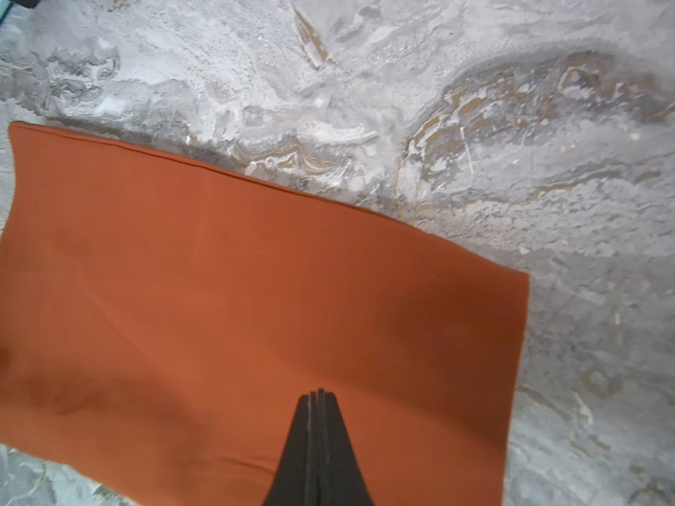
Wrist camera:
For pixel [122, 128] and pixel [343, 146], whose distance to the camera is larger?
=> pixel [122, 128]
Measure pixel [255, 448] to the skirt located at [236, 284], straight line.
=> 0.090 metres
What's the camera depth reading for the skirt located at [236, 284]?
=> 0.178 metres
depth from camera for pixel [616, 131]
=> 0.147 metres
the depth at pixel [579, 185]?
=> 0.148 metres
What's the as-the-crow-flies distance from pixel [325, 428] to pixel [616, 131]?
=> 0.186 metres
